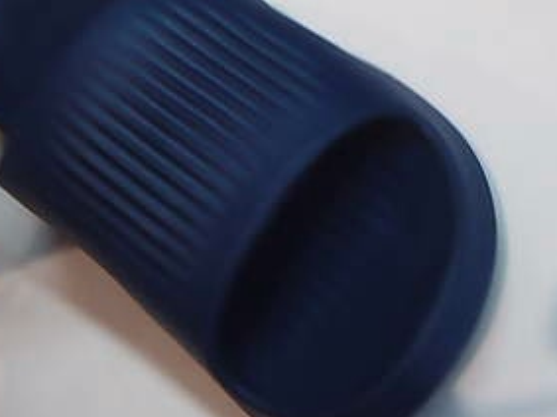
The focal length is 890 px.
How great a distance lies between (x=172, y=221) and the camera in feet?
0.843

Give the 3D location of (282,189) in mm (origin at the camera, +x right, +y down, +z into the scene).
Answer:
(1, -5, 250)

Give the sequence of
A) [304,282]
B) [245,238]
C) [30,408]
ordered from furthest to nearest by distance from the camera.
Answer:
[30,408], [304,282], [245,238]

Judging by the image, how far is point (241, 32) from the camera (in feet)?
0.900

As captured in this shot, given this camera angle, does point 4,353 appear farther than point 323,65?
Yes

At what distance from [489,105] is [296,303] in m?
0.090

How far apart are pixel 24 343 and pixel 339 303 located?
14.2 cm

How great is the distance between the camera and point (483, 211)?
0.256 metres

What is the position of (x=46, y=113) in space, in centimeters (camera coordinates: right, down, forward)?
(-7.1, -2.9, 27.1)

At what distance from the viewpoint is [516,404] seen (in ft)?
0.821

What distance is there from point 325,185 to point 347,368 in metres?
0.059

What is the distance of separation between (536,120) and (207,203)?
0.350ft

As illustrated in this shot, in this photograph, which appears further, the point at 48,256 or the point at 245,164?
the point at 48,256

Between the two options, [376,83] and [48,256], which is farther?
[48,256]

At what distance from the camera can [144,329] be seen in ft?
1.050

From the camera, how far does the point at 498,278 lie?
0.266 meters

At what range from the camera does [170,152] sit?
260 mm

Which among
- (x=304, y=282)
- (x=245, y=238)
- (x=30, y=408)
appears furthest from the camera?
(x=30, y=408)

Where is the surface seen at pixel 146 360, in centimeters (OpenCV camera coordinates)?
(-4.5, 5.2, 31.4)

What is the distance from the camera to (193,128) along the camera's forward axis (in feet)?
0.854

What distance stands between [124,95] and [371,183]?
0.079 m

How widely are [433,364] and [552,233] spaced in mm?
55

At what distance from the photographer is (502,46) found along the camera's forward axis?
0.965ft
